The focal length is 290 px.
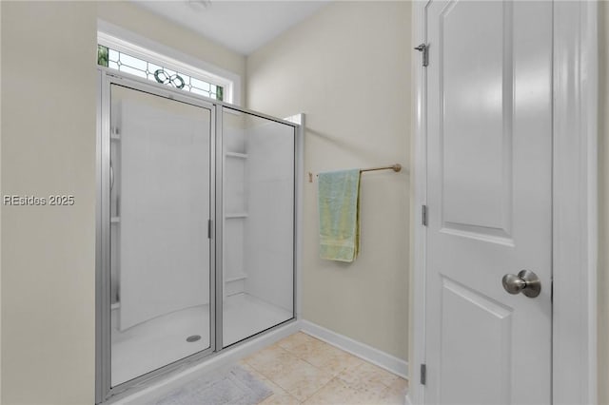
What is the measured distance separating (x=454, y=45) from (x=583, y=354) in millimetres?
1040

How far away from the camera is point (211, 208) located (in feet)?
6.31

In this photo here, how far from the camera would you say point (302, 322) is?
237 cm

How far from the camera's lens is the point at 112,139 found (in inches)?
60.4

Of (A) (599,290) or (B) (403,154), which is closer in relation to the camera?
(A) (599,290)

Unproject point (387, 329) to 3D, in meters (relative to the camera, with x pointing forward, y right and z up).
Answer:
(1.86, 0.54, -0.83)

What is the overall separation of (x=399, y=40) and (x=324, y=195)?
1119 millimetres

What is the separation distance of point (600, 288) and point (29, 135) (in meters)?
1.56

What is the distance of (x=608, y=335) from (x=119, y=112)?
6.79 feet

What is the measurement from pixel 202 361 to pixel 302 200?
1338 mm

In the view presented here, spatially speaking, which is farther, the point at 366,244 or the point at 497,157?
the point at 366,244

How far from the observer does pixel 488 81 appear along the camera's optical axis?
926 mm

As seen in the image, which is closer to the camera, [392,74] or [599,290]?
[599,290]

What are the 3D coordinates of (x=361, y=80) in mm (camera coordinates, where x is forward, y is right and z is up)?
(2012, 398, 859)

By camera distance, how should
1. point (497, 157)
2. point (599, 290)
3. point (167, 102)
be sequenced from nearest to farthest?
point (599, 290), point (497, 157), point (167, 102)

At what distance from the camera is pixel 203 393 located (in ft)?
5.22

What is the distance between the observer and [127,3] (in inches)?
88.4

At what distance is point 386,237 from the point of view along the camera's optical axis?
1883 mm

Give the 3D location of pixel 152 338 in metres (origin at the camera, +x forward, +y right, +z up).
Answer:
(1.77, -0.94, -0.84)

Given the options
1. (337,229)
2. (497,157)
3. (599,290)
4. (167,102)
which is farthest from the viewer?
(337,229)

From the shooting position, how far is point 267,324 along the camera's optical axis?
2.24m

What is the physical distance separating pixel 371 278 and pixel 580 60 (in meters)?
1.56

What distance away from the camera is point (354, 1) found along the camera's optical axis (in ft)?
6.78
